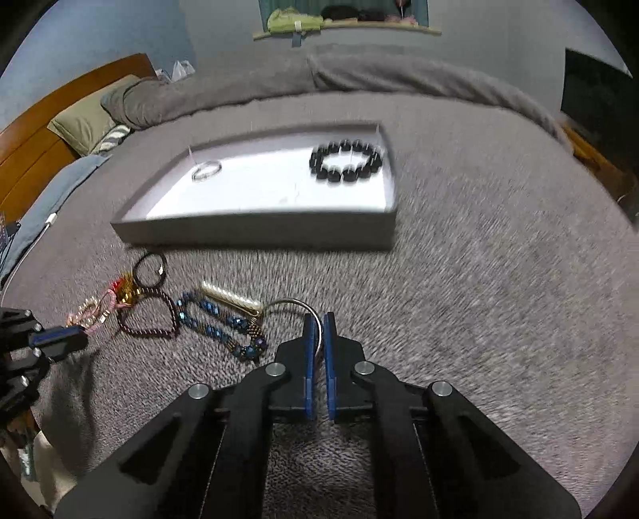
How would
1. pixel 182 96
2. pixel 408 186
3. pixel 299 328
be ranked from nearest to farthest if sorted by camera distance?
pixel 299 328 < pixel 408 186 < pixel 182 96

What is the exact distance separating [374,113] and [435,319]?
42.1 centimetres

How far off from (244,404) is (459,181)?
263mm

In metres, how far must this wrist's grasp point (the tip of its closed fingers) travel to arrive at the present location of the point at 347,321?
0.019

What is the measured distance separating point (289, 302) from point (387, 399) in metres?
0.095

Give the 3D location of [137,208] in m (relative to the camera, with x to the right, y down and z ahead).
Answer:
(-0.224, -0.067, 0.244)

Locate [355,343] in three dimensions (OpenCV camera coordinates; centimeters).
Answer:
(1.6, 3.4, 9.7)

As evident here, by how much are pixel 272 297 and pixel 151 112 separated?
113.0 cm

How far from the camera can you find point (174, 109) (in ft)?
2.335

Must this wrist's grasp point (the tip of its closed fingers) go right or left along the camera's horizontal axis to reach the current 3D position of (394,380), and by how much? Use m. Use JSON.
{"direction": "right", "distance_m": 0.025}

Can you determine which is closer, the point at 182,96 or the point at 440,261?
the point at 440,261

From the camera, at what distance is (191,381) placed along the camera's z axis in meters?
0.121

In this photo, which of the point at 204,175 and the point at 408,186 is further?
the point at 204,175

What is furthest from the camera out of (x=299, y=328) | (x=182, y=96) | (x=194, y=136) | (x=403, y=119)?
(x=182, y=96)

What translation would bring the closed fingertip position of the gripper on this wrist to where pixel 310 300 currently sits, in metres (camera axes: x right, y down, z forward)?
(-0.005, -0.013, 0.022)

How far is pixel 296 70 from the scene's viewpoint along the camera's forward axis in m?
0.566

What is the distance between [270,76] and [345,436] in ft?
2.732

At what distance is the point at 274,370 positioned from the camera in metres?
0.079

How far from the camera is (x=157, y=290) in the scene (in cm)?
17.2

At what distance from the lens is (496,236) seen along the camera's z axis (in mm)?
160

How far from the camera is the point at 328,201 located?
0.715ft

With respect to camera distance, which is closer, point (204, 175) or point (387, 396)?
point (387, 396)

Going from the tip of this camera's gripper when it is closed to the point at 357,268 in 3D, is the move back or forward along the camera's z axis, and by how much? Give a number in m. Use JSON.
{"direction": "forward", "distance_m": 0.033}

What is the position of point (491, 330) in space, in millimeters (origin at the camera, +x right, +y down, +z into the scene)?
(103, 41, 114)

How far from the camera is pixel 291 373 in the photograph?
82 mm

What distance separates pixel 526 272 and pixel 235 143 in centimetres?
37.3

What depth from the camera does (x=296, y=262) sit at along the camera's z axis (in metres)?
0.173
